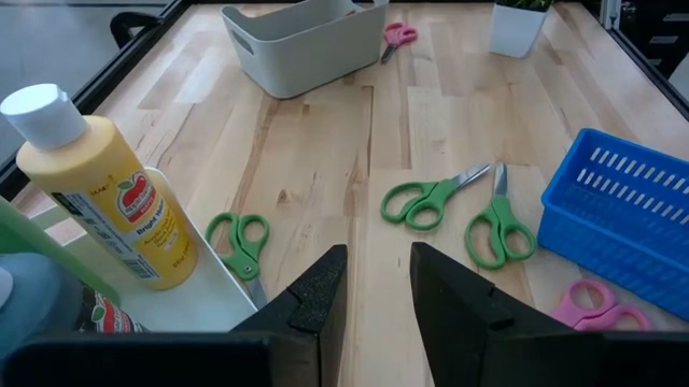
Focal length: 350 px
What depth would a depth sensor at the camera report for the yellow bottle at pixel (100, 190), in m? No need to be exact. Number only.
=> 0.19
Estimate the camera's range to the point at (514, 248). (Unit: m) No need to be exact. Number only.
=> 0.30
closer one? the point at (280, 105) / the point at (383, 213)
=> point at (383, 213)
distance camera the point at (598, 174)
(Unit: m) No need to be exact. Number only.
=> 0.32
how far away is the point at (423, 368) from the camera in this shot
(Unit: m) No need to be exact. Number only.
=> 0.24
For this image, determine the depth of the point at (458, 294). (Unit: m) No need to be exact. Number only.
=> 0.07
